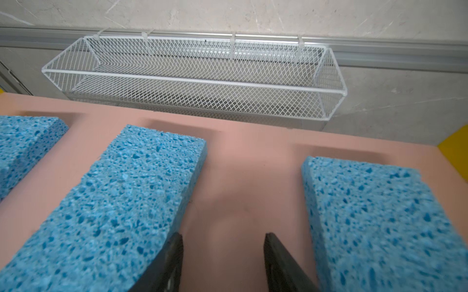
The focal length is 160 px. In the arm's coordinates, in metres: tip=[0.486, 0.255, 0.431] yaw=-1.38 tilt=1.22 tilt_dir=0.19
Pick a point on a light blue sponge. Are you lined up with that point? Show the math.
Light blue sponge: pixel (389, 243)
Where the gripper would land if it went straight down: (222, 244)
Error right in the picture ≈ 0.090 m
Error up in the picture ≈ -0.005 m
Picture right, in the arm's axes = (cos(yaw), sin(yaw)) = (cos(-1.38), sin(-1.38)) = (0.190, -0.982)
Picture up, in the arm's axes = (-sin(yaw), cos(yaw)) = (0.982, 0.190)
Move = error right * picture right + error up * picture up = 0.090 * (0.190, -0.982) + (-0.005) * (0.982, 0.190) = (0.012, -0.089) m
Target = tip + move = (0.486, 0.255) + (0.012, -0.089) = (0.498, 0.166) m
Distance to move = sqrt(0.012^2 + (-0.089)^2) = 0.090 m
Lined up (within 0.02 m)? 0.090 >= 0.02, so no
